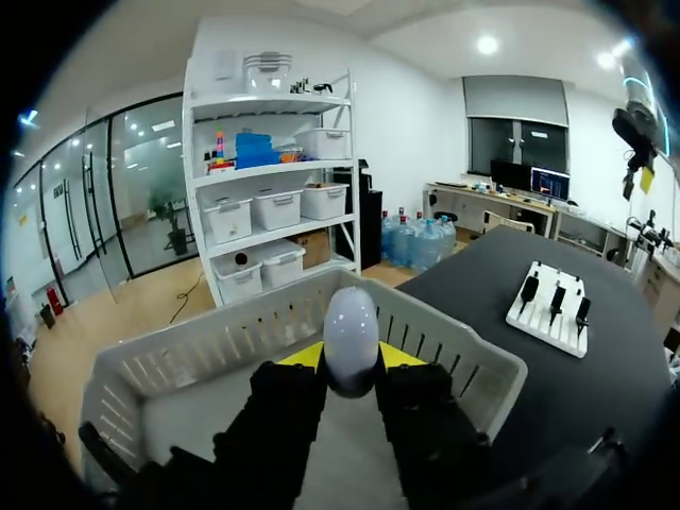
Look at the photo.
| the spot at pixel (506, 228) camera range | 0.72 metres |
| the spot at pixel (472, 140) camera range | 2.72 metres |
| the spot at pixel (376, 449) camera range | 0.14 metres |
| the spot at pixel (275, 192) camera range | 1.68 metres |
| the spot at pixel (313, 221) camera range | 1.50 metres |
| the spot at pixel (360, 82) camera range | 1.78 metres |
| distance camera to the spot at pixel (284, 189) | 1.77 metres |
